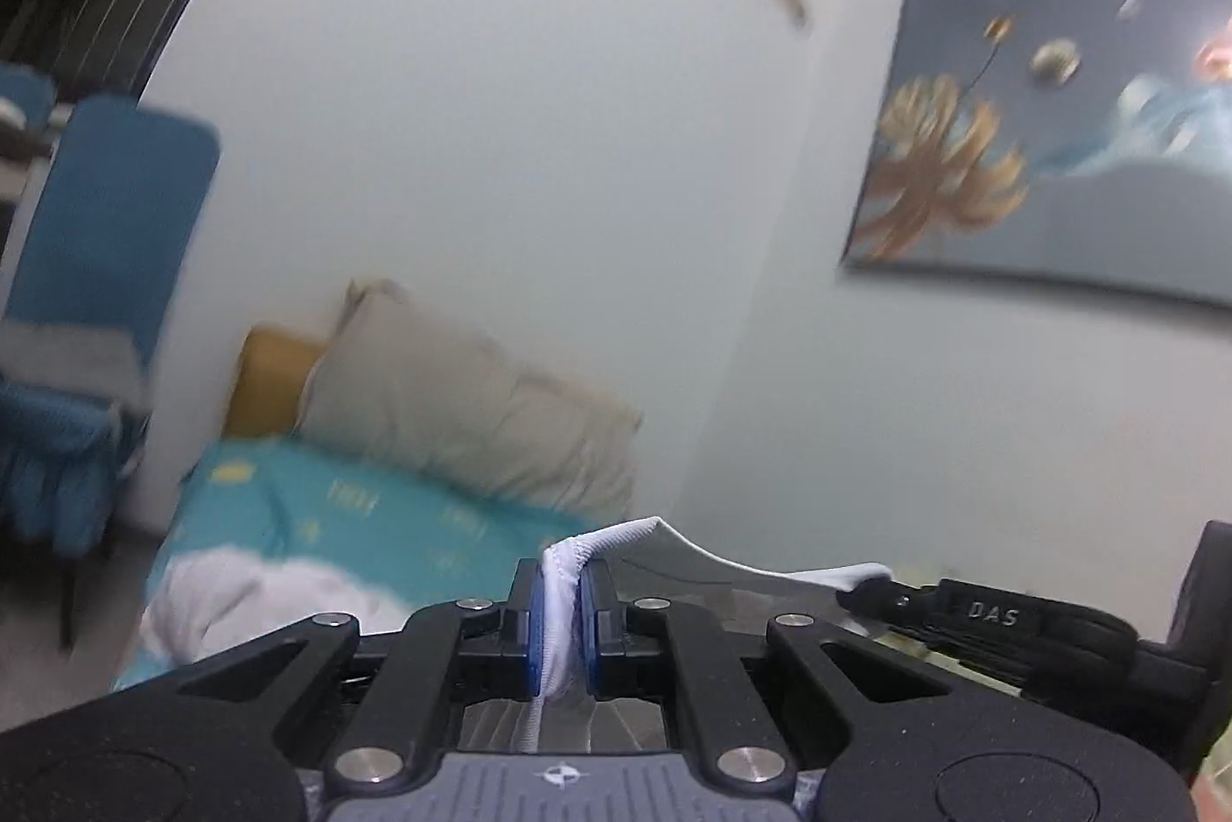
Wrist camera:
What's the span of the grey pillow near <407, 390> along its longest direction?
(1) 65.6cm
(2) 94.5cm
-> 1
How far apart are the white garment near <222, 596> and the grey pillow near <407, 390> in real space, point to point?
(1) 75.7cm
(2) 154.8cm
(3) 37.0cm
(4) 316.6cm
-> 1
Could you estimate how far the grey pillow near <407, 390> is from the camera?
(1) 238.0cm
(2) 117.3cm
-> 2
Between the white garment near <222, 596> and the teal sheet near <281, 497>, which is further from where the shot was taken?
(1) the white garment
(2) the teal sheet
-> 2
